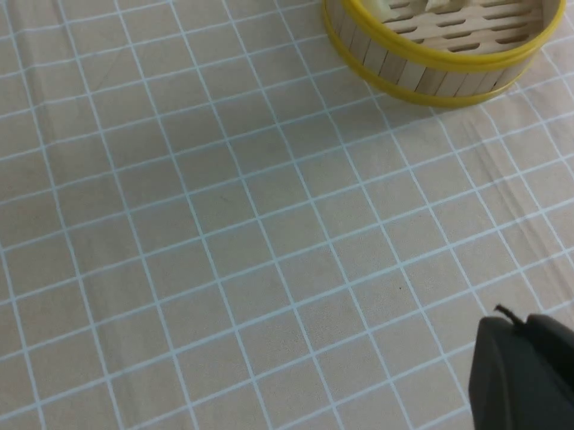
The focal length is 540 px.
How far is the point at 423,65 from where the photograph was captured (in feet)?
1.510

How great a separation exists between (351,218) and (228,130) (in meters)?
0.133

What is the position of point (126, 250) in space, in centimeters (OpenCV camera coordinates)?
(-12.5, 2.8, 42.7)

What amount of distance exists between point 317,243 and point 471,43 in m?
0.234

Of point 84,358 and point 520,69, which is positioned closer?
point 84,358

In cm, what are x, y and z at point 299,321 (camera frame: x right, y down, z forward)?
(1.0, 8.3, 41.9)

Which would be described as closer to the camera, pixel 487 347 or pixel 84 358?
pixel 487 347

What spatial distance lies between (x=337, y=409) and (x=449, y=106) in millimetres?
295

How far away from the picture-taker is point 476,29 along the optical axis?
49.7cm

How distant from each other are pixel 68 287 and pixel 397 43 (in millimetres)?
326

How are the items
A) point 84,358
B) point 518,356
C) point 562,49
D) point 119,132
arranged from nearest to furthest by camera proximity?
point 518,356 < point 84,358 < point 119,132 < point 562,49

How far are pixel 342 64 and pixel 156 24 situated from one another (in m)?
0.178

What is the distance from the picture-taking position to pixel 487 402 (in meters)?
0.105

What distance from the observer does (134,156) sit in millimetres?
459

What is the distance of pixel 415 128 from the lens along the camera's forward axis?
19.62 inches

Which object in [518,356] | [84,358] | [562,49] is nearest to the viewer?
[518,356]

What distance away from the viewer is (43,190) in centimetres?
43.8

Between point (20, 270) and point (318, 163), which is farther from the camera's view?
point (318, 163)

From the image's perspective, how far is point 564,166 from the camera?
50.1cm

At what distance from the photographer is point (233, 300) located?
0.420 m

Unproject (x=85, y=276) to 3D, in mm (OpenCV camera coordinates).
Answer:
(-152, 46, 416)

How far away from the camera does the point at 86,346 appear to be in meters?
0.396

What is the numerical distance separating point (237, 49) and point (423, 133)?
0.626ft
